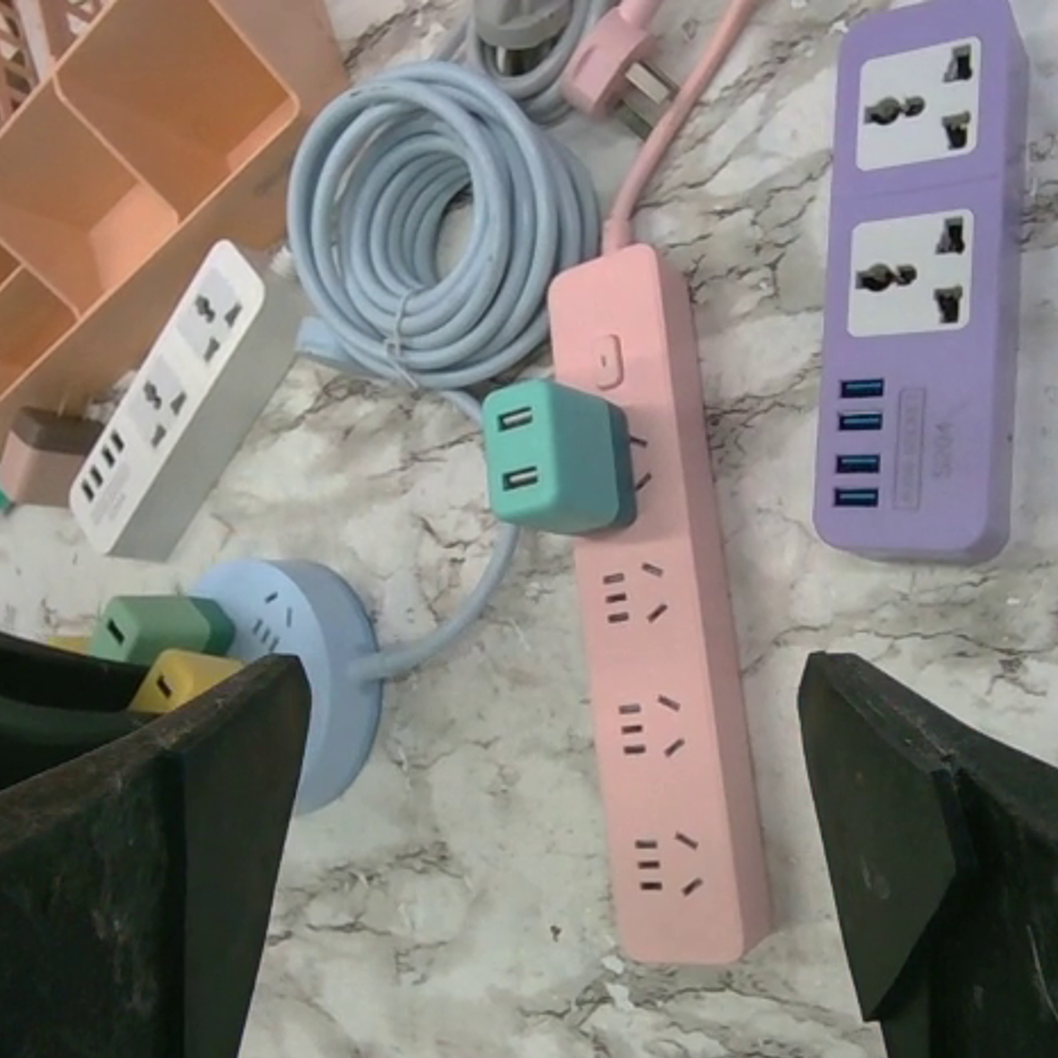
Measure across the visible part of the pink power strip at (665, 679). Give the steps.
True size ~ 22.7 cm
Edges: (615, 254), (699, 963)
Size in the image = sqrt((699 - 615)**2 + (963 - 254)**2) = 714 px
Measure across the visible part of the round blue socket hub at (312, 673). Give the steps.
True size ~ 9.4 cm
Edges: (257, 561), (359, 768)
Size in the image = sqrt((359 - 257)**2 + (768 - 561)**2) = 231 px
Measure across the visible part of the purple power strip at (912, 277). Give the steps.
True size ~ 5.1 cm
Edges: (829, 274), (1018, 283)
Size in the image = sqrt((1018 - 829)**2 + (283 - 274)**2) = 189 px
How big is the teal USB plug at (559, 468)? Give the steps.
True size ~ 4.5 cm
Edges: (552, 381), (565, 533)
Size in the image = sqrt((565 - 552)**2 + (533 - 381)**2) = 153 px
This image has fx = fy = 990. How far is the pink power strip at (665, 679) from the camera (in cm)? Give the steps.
Depth = focal length * true size / size in the image = 990 * 22.7 / 714 = 31.5 cm
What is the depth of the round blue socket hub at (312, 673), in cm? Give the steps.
Depth = focal length * true size / size in the image = 990 * 9.4 / 231 = 40.3 cm
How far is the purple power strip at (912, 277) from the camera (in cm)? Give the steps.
Depth = focal length * true size / size in the image = 990 * 5.1 / 189 = 26.7 cm
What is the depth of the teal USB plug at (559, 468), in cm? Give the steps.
Depth = focal length * true size / size in the image = 990 * 4.5 / 153 = 29.1 cm
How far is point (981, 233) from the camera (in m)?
0.267
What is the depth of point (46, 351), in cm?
48.2
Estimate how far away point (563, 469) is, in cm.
28.3
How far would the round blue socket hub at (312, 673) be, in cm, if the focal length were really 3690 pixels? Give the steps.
Depth = focal length * true size / size in the image = 3690 * 9.4 / 231 = 150.2 cm
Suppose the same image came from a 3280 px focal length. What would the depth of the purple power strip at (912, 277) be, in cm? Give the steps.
Depth = focal length * true size / size in the image = 3280 * 5.1 / 189 = 88.5 cm
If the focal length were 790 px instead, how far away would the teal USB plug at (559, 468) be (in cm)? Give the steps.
Depth = focal length * true size / size in the image = 790 * 4.5 / 153 = 23.2 cm
